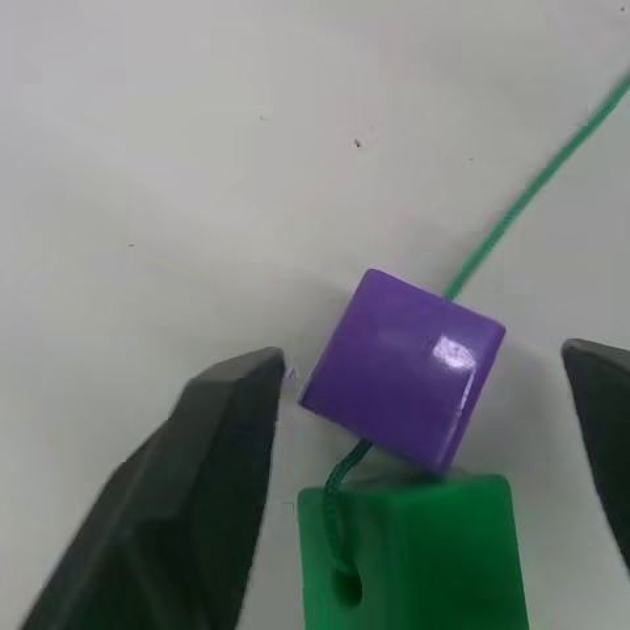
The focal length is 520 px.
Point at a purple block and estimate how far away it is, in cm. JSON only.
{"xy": [404, 368], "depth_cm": 9.5}
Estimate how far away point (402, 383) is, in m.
0.094
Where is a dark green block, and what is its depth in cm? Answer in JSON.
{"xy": [412, 551], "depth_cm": 7.8}
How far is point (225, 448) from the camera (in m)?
0.069
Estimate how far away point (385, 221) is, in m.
0.124
